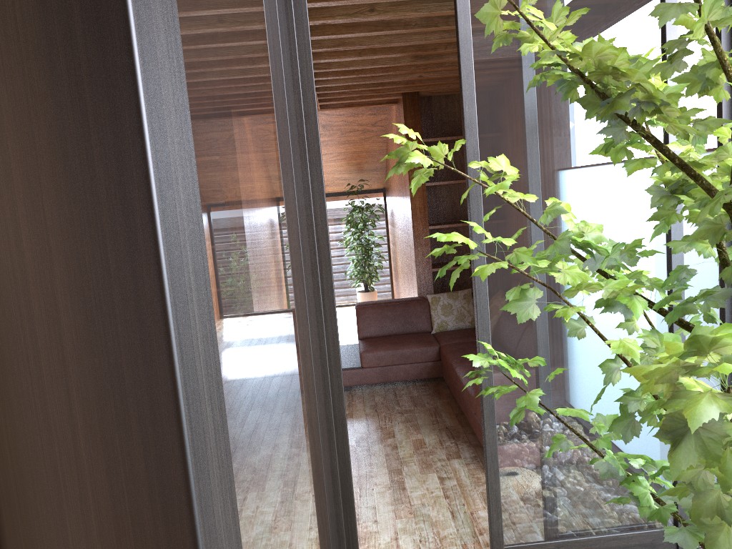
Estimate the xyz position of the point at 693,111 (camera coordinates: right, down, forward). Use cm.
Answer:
(64, -34, 128)

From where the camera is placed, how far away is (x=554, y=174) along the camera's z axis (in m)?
2.25

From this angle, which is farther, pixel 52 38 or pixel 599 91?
pixel 599 91

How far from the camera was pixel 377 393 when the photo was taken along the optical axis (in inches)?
187

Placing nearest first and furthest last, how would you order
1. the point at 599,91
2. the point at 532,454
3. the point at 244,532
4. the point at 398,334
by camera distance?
1. the point at 244,532
2. the point at 599,91
3. the point at 532,454
4. the point at 398,334

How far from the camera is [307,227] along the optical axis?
2.15 metres

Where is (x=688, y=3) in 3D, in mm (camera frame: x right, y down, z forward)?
(518, -457, 1054)

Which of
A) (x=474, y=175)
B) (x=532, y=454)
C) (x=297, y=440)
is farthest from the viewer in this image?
(x=532, y=454)

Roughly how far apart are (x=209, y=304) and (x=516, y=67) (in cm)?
217

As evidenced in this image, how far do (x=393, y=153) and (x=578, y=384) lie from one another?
1.24m

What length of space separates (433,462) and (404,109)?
316cm

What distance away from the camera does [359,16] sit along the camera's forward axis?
295cm

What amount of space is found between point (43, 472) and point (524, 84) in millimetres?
2235

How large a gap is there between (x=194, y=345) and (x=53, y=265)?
0.05 m

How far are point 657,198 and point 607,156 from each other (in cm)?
28

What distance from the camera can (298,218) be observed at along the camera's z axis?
179 centimetres

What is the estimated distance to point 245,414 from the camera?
69cm

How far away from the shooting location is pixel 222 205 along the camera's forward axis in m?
0.67

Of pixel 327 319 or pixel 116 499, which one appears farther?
pixel 327 319

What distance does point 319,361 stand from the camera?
2.20 m

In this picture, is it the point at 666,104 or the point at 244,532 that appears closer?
the point at 244,532

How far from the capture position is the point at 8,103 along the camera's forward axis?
174 millimetres

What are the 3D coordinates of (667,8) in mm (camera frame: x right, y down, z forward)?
(490, -455, 1068)
